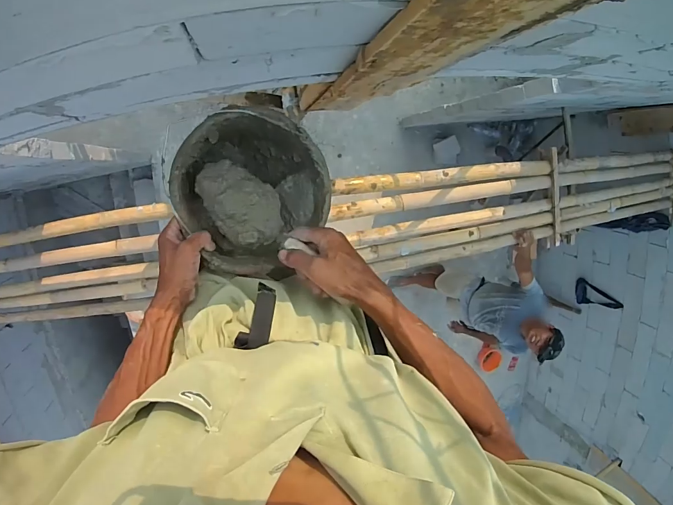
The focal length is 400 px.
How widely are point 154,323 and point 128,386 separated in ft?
0.30

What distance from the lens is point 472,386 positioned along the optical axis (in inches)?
17.28

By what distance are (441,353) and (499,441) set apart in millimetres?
133

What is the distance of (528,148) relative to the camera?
3.11 m

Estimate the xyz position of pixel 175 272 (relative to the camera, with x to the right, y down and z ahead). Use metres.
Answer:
(-0.212, 0.028, 0.494)

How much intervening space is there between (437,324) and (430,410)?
9.037 feet

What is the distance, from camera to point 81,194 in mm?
2934

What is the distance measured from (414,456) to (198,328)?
1.058 feet

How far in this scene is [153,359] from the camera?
17.51 inches

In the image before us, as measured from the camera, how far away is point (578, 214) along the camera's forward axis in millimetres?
1706

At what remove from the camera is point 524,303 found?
195.7 centimetres

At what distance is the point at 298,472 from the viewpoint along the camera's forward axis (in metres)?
0.23

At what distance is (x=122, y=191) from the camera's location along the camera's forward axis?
122.25 inches

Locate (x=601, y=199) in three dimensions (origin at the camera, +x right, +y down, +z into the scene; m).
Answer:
(1.412, -0.248, 1.727)

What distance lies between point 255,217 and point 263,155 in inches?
6.39

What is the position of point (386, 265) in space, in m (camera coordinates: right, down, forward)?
(0.196, 0.052, 1.541)

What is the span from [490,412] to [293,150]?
482mm

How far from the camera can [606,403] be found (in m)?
2.59
